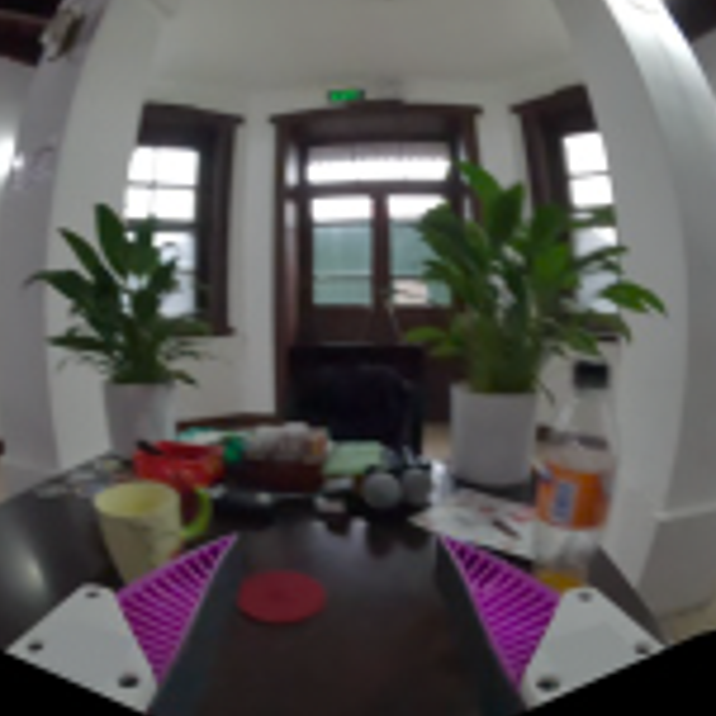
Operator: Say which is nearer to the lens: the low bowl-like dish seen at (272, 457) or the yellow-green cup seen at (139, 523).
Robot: Looks like the yellow-green cup.
